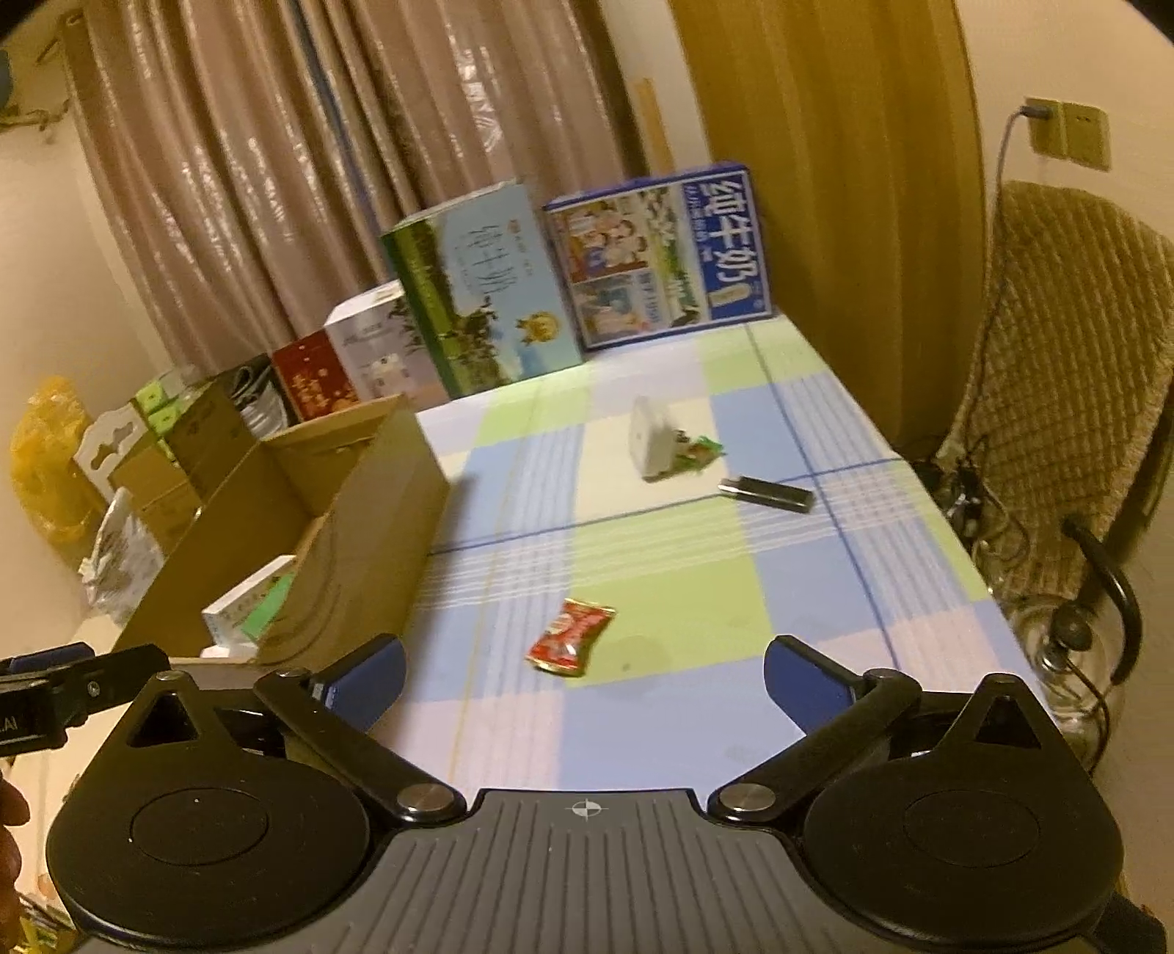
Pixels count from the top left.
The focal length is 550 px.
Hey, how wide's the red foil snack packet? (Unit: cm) around 3.6 centimetres
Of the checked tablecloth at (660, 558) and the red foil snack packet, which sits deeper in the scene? the checked tablecloth
